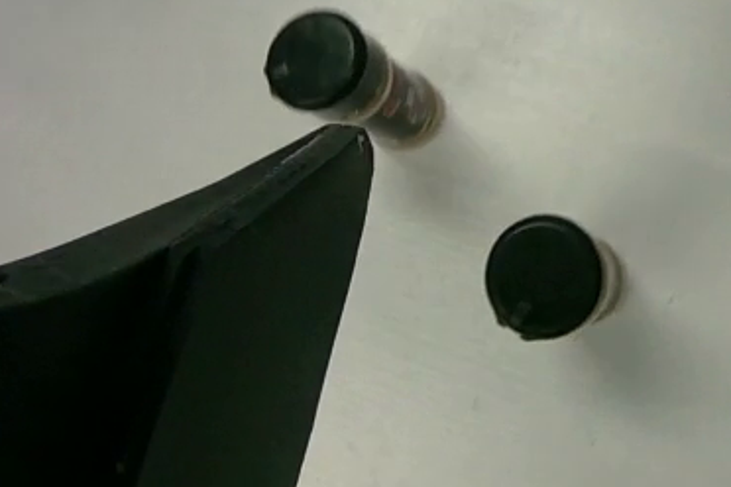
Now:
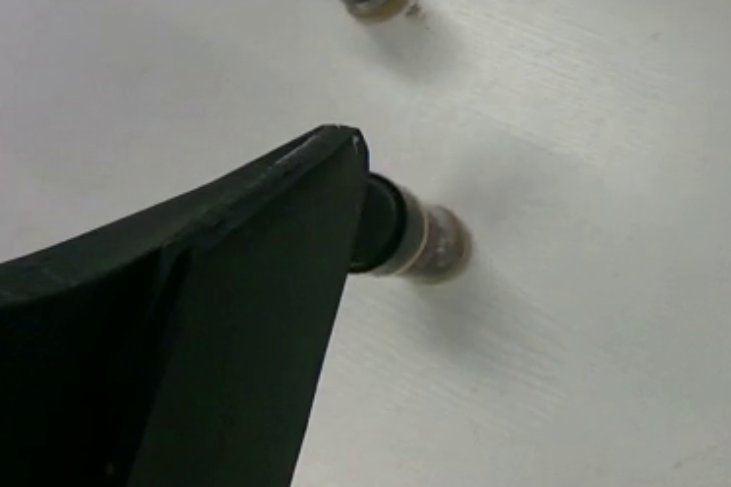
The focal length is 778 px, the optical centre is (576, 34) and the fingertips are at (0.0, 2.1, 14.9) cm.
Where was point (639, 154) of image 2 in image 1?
[612, 4]
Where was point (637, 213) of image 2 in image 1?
[614, 62]
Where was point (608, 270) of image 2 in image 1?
[587, 122]
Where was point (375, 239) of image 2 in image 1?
[333, 74]
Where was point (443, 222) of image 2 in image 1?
[410, 76]
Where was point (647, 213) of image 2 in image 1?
[624, 61]
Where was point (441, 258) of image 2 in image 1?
[410, 113]
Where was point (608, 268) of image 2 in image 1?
[587, 120]
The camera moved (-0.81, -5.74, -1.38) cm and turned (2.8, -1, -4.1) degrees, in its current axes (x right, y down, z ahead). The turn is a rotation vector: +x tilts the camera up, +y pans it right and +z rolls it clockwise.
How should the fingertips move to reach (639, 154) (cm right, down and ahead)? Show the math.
Same point in image 1: (612, 4)
Lens distortion: small
With the camera's turn undone = (612, 4) rotated by (-2.8, 1, 4.1) degrees = (626, 45)
Disparity in y = 45 - 154 = -109 px
Pixels from centre = 45 - 34 = 11 px
Depth = (focal length × move down - pixels from centre × move ahead) / disparity = (778 × (-5.74) - 11 × (-1.38)) / (-109) = (-4465.72 - (-15.18)) / (-109) = -4450.54 / (-109) = 40.8 cm
Right of the camera = (x - centre x) × depth / focal length = (639 - 576) × 40.8 / 778 = 3.3 cm
Down from the camera = (y - centre y) × depth / focal length = (154 - 34) × 40.8 / 778 = 6.3 cm
From the fingertips = (right, down, depth) - fingertips = (3.3, 6.3, 40.8) - (0.0, 2.1, 14.9) = (3.3, 4.2, 25.9) cm
Is that point where the fingertips would close? no
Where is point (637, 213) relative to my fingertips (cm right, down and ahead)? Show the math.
Same point in image 1: (614, 62)
Lens distortion: small
With the camera's turn undone = (614, 62) rotated by (-2.8, 1, 4.1) degrees = (624, 103)
Disparity in y = 103 - 213 = -110 px
Pixels from centre = 103 - 34 = 69 px
Depth = (focal length × move down - pixels from centre × move ahead) / disparity = (778 × (-5.74) - 69 × (-1.38)) / (-110) = (-4465.72 - (-95.22)) / (-110) = -4370.5 / (-110) = 39.7 cm
Right of the camera = (x - centre x) × depth / focal length = (637 - 576) × 39.7 / 778 = 3.1 cm
Down from the camera = (y - centre y) × depth / focal length = (213 - 34) × 39.7 / 778 = 9.1 cm
From the fingertips = (right, down, depth) - fingertips = (3.1, 9.1, 39.7) - (0.0, 2.1, 14.9) = (3.1, 7.0, 24.8) cm
Is that point where the fingertips would close? no
